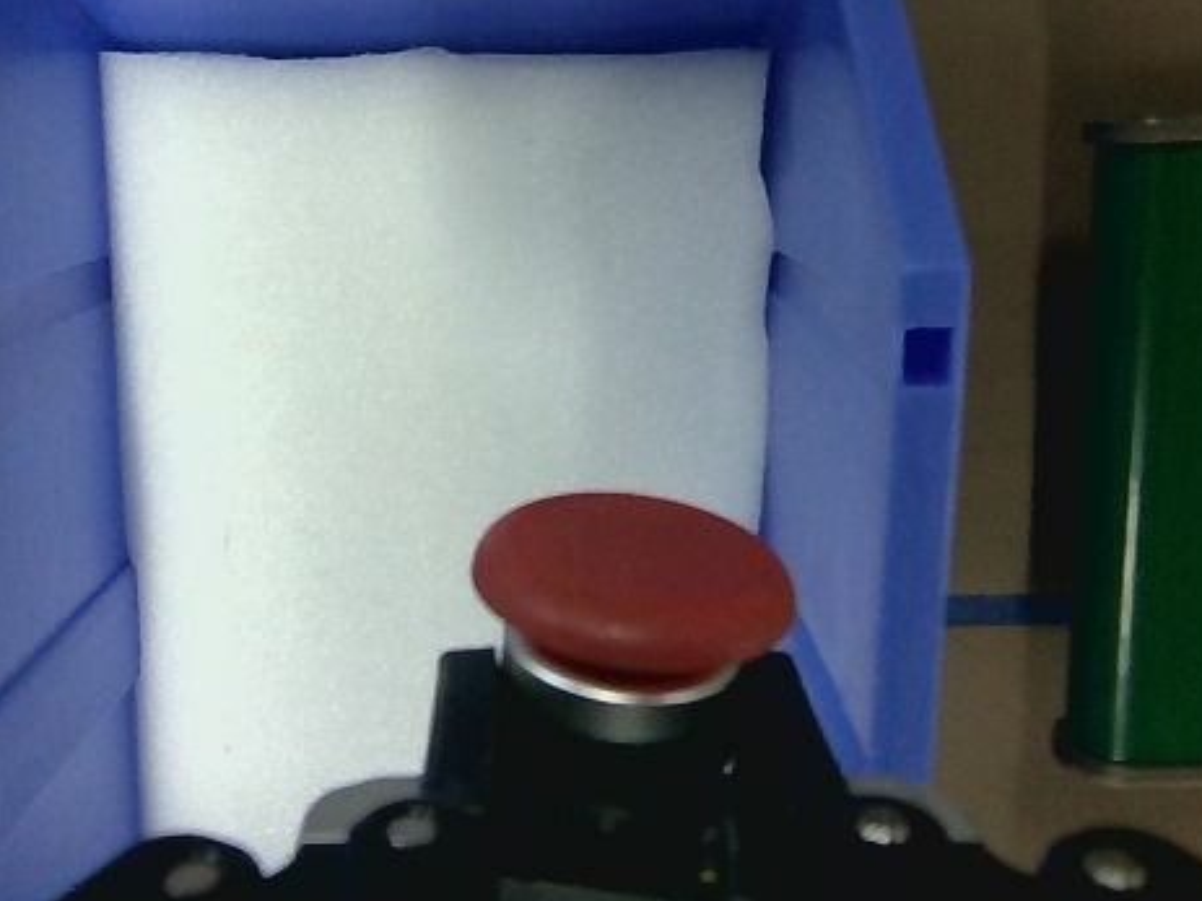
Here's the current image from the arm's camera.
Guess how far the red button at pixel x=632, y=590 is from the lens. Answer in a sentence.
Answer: Measured from the camera, the red button at pixel x=632, y=590 is 14.3 centimeters away.
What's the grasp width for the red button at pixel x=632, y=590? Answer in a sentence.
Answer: Edge to edge, the red button at pixel x=632, y=590 spans 3.9 centimeters.
